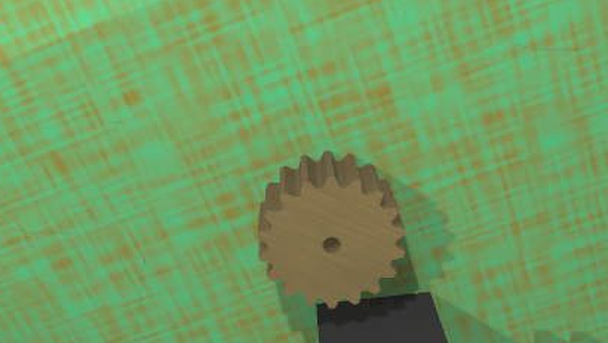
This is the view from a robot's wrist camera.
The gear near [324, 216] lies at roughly 22.1cm from the camera.
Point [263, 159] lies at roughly 23.7cm from the camera.
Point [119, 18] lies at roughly 21.6cm from the camera.
